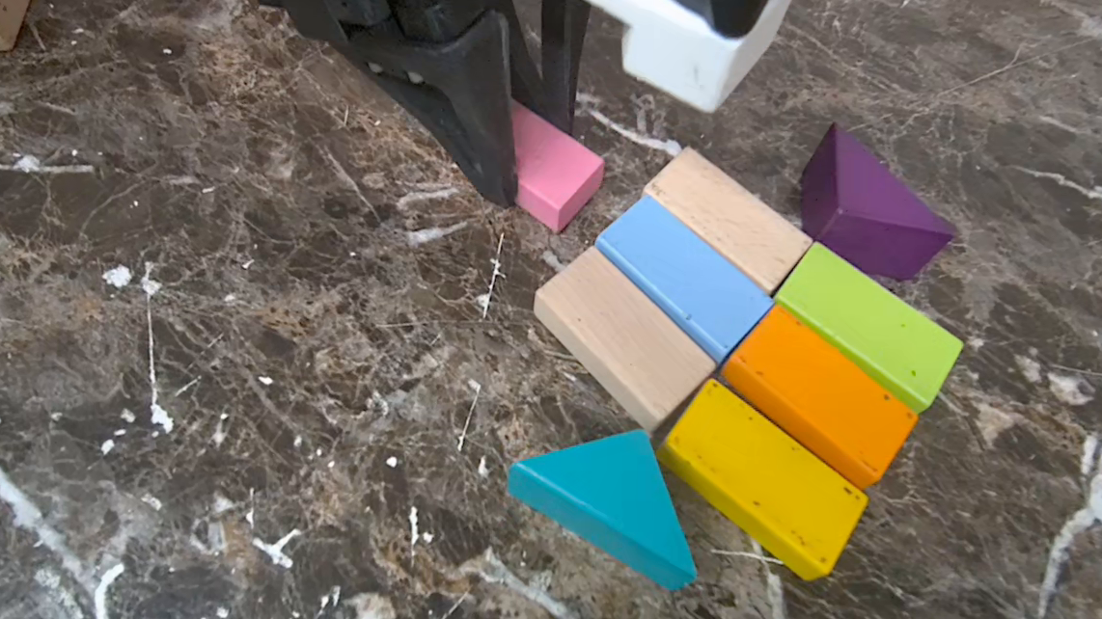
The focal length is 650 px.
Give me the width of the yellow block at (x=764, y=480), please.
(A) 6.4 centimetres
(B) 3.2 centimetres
(B)
